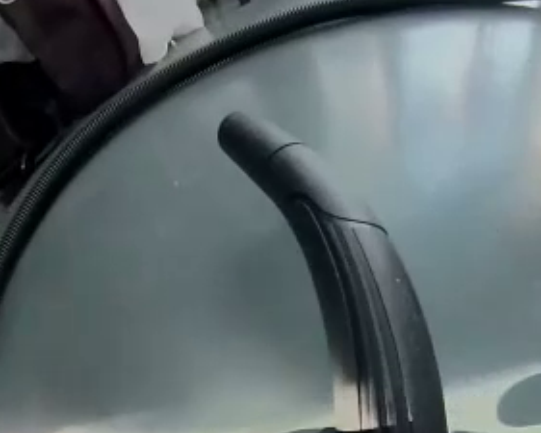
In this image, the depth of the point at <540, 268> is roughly 12.6 cm.
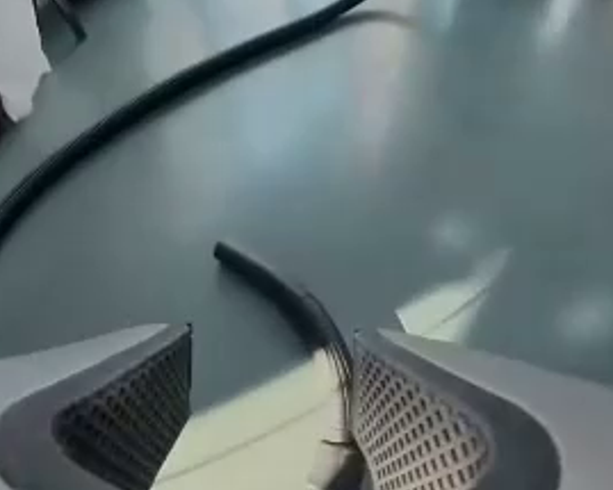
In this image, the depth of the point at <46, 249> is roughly 44.1 cm.
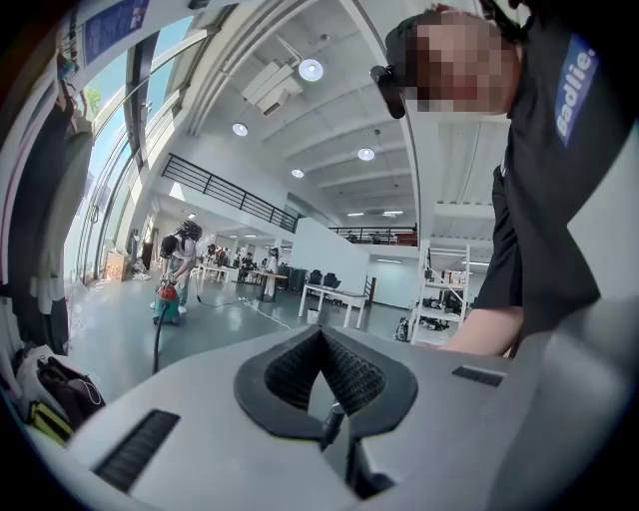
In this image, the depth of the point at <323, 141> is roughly 529.2 cm.
